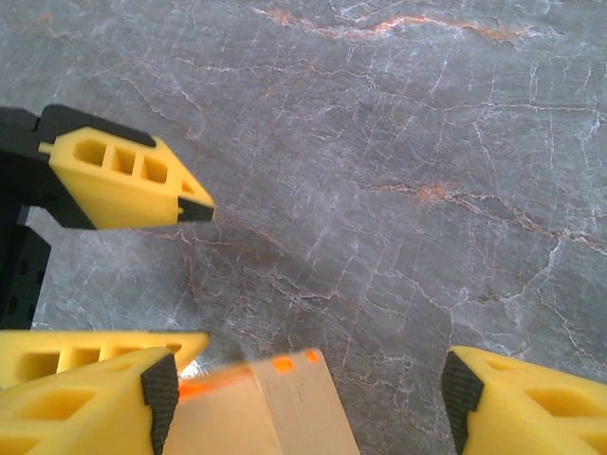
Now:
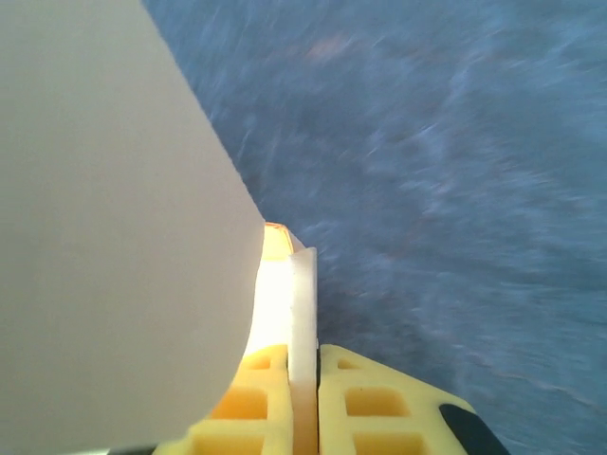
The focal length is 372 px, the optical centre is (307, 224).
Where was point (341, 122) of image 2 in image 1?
[435, 270]
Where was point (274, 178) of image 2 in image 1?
[368, 306]
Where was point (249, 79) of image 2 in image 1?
[360, 207]
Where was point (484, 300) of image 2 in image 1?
out of view
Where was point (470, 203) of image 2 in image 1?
hidden
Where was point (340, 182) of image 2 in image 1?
[424, 325]
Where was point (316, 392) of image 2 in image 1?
moved
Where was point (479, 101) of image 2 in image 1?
[568, 282]
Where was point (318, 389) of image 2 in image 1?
moved
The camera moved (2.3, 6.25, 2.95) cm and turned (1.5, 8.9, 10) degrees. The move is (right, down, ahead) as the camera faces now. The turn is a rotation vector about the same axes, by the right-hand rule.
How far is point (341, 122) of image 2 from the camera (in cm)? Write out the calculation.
In image 1: (435, 270)
Lens distortion: small
With the camera's turn undone = (435, 270) rotated by (-1.5, -8.9, -10) degrees = (380, 261)
Parallax in y = 261 − 122 = 139 px
Pixels from centre = 261 − 224 = 37 px
Depth = (focal length × move down − pixels from centre × move ahead) ÷ parallax = (372 × 6.25 − 37 × 2.95) ÷ 139 = (2325 − 109.15) ÷ 139 = 2215.85 ÷ 139 = 15.9 cm
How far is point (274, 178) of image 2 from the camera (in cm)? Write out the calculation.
In image 1: (368, 306)
Lens distortion: small
With the camera's turn undone = (368, 306) rotated by (-1.5, -8.9, -10) degrees = (324, 308)
Parallax in y = 308 − 178 = 130 px
Pixels from centre = 308 − 224 = 84 px
Depth = (focal length × move down − pixels from centre × move ahead) ÷ parallax = (372 × 6.25 − 84 × 2.95) ÷ 130 = (2325 − 247.8) ÷ 130 = 2077.2 ÷ 130 = 16.0 cm
